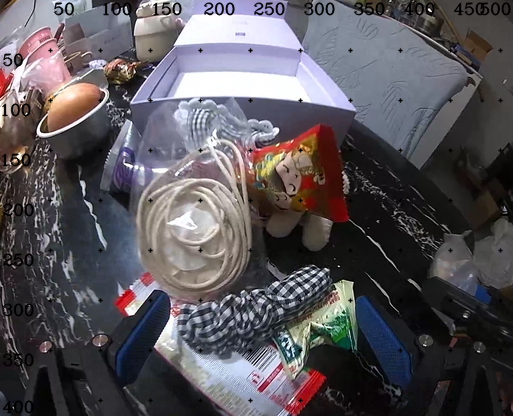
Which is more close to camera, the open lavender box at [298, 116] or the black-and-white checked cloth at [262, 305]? black-and-white checked cloth
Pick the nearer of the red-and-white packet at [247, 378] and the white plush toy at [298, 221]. red-and-white packet
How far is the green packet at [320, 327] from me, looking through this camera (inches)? 4.6
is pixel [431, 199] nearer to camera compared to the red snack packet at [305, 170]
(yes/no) no
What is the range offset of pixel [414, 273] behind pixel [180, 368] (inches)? 2.5
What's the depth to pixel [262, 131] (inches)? 6.0
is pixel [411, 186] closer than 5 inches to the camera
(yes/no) no
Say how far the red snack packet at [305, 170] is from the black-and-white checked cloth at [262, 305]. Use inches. 2.6
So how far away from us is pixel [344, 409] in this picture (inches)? 3.8
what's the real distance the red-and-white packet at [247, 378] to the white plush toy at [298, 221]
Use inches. 4.3
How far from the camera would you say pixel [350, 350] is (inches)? 4.8
